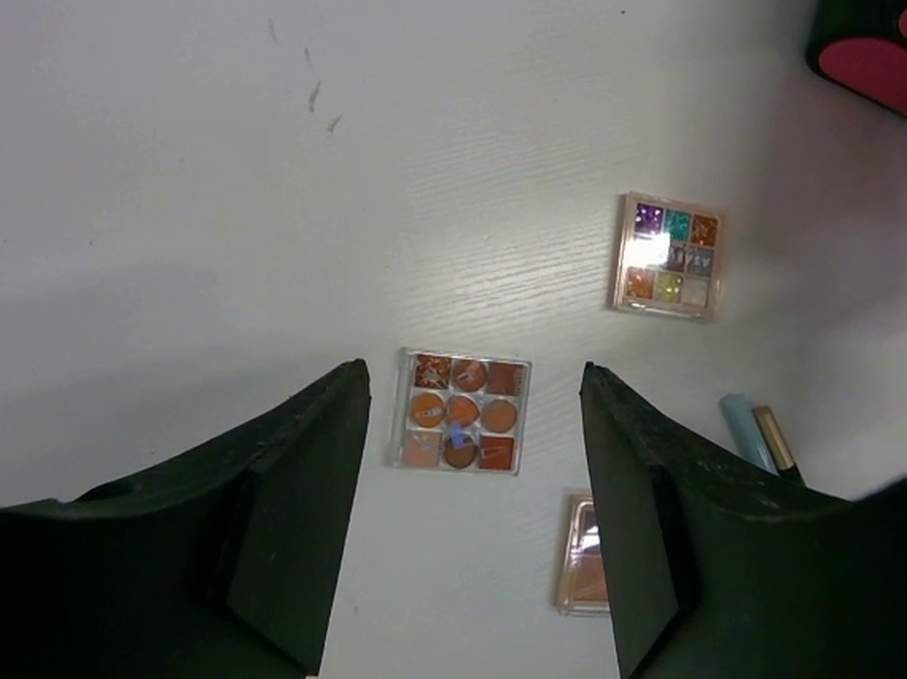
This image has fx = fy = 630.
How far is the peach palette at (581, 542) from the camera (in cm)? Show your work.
Actual size ≈ 7.0 cm
Endpoints: (581, 493), (581, 613)
Size in pixels = 613 − 493 = 120 px
Depth = focal length × actual size / size in pixels = 630 × 7.0 / 120 = 36.8 cm
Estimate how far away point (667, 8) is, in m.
0.39
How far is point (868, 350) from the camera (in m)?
0.42
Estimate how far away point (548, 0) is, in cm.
36.4
